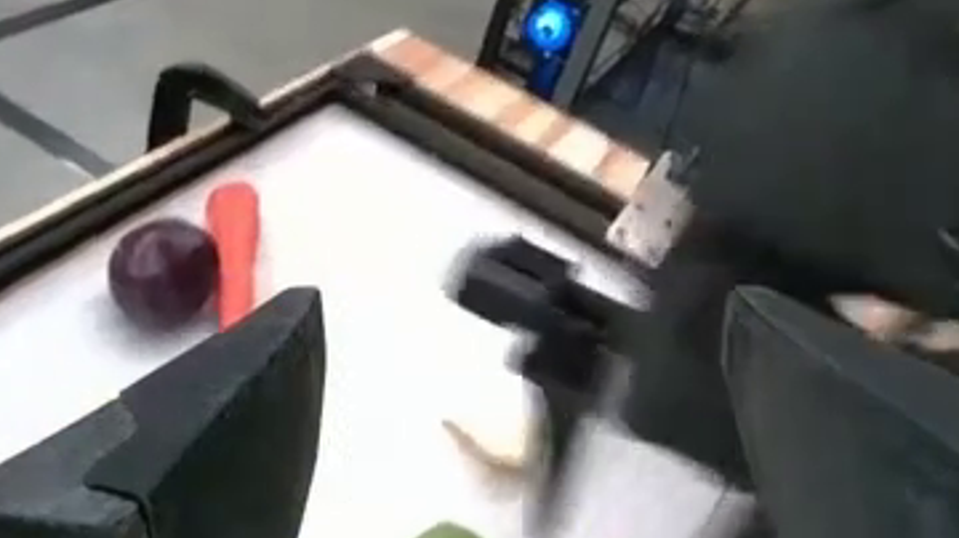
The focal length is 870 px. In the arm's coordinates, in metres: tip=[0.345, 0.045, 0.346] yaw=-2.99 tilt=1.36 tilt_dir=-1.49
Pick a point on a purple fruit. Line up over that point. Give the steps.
Purple fruit: pixel (161, 267)
Where the gripper would land: below the image
Gap right in the image ≈ -0.097 m
Gap up in the image ≈ 0.325 m
Image right, in the arm's axes = (cos(yaw), sin(yaw)) = (cos(-2.99), sin(-2.99)) = (-0.989, -0.151)
Image up, in the arm's axes = (-sin(yaw), cos(yaw)) = (0.151, -0.989)
Move = gap right * image right + gap up * image up = -0.097 * (-0.989, -0.151) + 0.325 * (0.151, -0.989) = (0.145, -0.307) m
Goal = tip + move = (0.345, 0.045) + (0.145, -0.307) = (0.490, -0.262) m
Length of the move = sqrt(0.145^2 + (-0.307)^2) = 0.340 m
Lined up to begin with (within 0.02 m)? 0.340 >= 0.02, so no
